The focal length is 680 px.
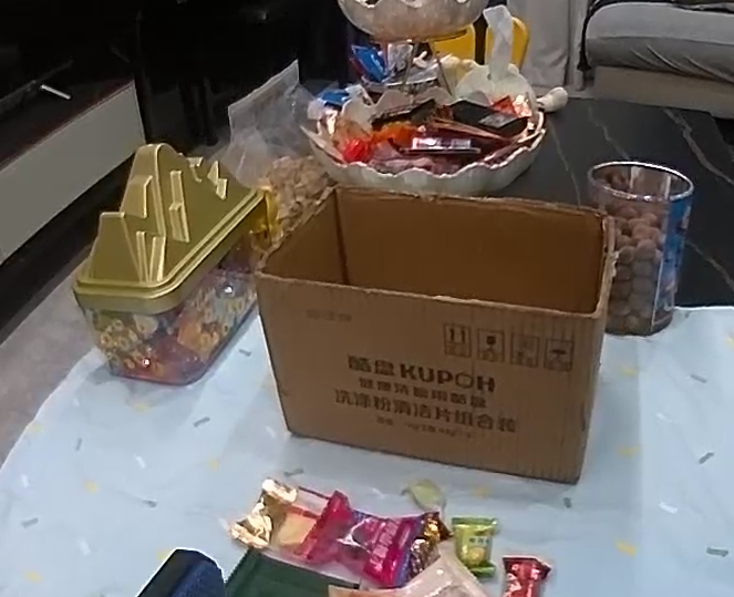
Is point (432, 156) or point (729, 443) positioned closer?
point (729, 443)

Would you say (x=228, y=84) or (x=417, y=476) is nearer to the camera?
(x=417, y=476)

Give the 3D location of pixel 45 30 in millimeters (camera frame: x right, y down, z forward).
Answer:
(-1019, -820, 1827)

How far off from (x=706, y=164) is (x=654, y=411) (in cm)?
59.4

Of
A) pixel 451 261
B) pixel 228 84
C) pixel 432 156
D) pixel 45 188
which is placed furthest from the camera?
pixel 228 84

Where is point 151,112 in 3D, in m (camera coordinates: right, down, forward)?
(-0.667, -0.559, 1.948)

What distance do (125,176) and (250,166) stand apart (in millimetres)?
1260

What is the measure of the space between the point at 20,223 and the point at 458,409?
4.630 ft

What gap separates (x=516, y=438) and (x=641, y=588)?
135 mm

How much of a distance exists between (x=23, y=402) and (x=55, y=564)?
98.6cm

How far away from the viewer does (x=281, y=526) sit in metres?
0.463

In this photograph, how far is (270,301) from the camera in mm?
467

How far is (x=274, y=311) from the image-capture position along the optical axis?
472 millimetres

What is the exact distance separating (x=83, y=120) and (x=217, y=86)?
692mm

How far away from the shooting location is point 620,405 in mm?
525

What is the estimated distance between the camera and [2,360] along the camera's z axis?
1441 mm

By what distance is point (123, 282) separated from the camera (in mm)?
578

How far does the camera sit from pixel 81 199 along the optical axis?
67.73 inches

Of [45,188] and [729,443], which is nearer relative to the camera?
[729,443]

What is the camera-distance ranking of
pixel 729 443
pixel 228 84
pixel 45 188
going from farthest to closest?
pixel 228 84, pixel 45 188, pixel 729 443

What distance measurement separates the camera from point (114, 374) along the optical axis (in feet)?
2.097

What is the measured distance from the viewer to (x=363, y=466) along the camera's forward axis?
0.506m

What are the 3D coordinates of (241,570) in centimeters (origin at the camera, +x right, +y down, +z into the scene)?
(-9.0, 18.0, 43.1)
